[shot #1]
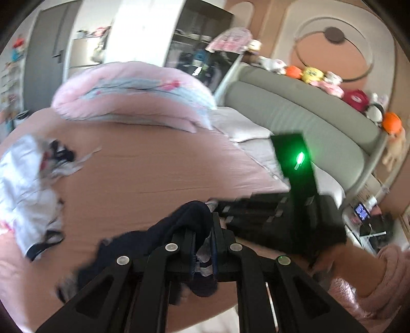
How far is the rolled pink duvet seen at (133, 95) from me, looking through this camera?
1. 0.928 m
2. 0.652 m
2.
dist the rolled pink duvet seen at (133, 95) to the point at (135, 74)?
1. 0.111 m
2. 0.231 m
1.
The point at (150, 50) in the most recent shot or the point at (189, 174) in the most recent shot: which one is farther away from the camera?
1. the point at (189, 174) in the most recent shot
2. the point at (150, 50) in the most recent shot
2.
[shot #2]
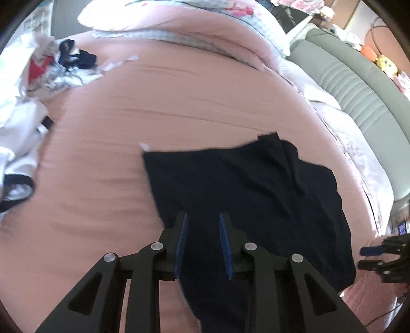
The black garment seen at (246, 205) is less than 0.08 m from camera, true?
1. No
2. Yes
1.
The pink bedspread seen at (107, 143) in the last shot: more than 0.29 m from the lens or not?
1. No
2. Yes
1.
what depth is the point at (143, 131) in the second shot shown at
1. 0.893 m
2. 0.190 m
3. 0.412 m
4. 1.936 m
2.
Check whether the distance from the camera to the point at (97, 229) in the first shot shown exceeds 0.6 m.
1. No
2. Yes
1.
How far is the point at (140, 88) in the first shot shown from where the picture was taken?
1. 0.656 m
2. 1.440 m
1.
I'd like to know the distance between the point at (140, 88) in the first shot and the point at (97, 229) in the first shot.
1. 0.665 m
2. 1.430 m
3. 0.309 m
1.
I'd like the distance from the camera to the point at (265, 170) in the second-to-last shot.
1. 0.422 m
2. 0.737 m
2.
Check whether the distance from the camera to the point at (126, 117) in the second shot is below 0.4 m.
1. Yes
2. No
1.
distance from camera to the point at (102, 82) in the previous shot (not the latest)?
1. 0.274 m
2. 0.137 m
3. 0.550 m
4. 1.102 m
3.
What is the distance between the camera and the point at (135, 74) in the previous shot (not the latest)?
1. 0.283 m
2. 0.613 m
2.
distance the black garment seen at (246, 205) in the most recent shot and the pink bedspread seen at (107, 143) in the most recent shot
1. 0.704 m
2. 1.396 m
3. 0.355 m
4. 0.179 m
4.
